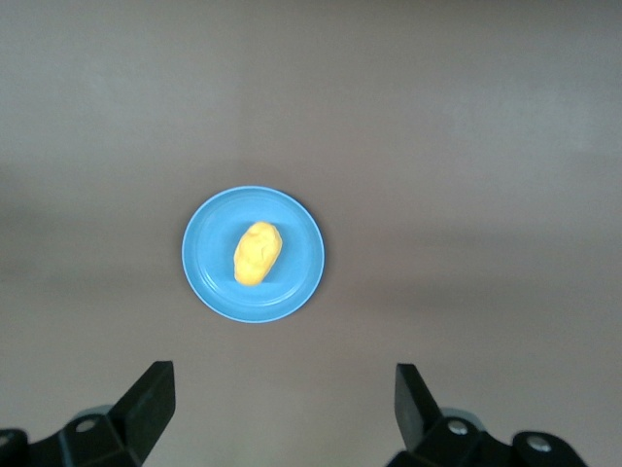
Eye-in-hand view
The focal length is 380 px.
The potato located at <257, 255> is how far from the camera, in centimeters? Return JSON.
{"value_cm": 48.7}

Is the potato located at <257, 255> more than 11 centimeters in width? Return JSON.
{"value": false}

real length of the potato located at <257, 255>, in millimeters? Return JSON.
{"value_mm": 89}

